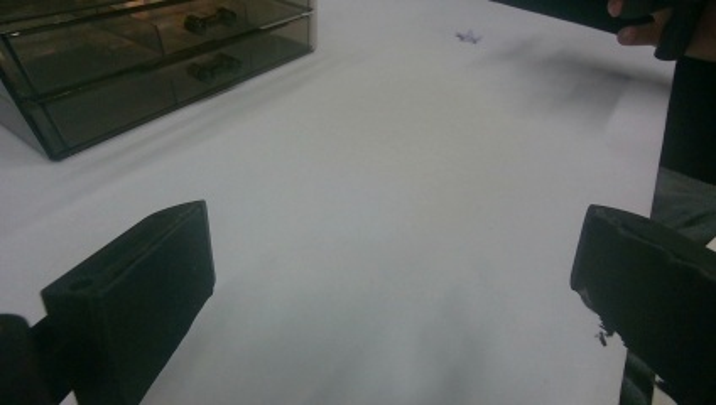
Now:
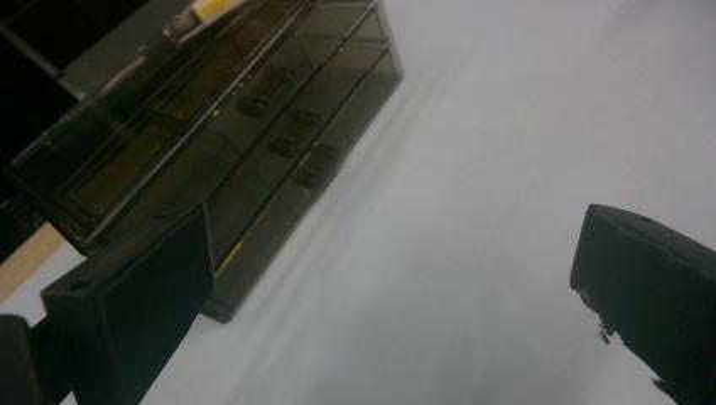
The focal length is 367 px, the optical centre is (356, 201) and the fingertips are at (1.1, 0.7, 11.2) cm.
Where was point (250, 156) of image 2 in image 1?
[156, 6]
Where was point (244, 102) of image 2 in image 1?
out of view
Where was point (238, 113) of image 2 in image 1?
out of view
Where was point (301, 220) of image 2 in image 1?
[180, 108]
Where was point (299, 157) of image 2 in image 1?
[202, 46]
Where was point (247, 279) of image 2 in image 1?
[99, 129]
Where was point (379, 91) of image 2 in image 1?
[290, 48]
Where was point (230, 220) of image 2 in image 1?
[90, 47]
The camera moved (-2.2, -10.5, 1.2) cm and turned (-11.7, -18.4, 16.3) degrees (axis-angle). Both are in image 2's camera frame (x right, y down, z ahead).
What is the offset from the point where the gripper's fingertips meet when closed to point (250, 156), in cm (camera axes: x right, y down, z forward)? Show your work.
Match in image 1: (156, 6)
Lens distortion: small
Corrected for the turn = (156, 6) rotated by (11.7, 18.4, -16.3) degrees = (222, -16)
Parallax in y = -16 - 156 = -172 px
Pixels from centre = -16 - 201 = -217 px
Depth = (focal length × move down - pixels from centre × move ahead) / parallax = (367 × (-10.5) - (-217) × 1.2) / (-172) = (-3853.5 - (-260.4)) / (-172) = -3593.1 / (-172) = 20.9 cm
Right of the camera = (x - centre x) × depth / focal length = (250 - 356) × 20.9 / 367 = -6.0 cm
Down from the camera = (y - centre y) × depth / focal length = (156 - 201) × 20.9 / 367 = -2.6 cm
From the fingertips = (right, down, depth) - fingertips = (-6.0, -2.6, 20.9) - (1.1, 0.7, 11.2) = (-7.1, -3.3, 9.7) cm
Between the fingers? no
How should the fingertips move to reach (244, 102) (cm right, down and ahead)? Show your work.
Match in image 1: out of view, so can't triangulate
Estimated depth ≈ 19.7 cm
Right of the camera = (x - centre x) × depth / focal length = (244 - 356) × 19.7 / 367 = -6.0 cm
Down from the camera = (y - centre y) × depth / focal length = (102 - 201) × 19.7 / 367 = -5.3 cm
From the fingertips = (right, down, depth) - fingertips = (-6.0, -5.3, 19.7) - (1.1, 0.7, 11.2) = (-7.1, -6.0, 8.5) cm
Between the fingers? no
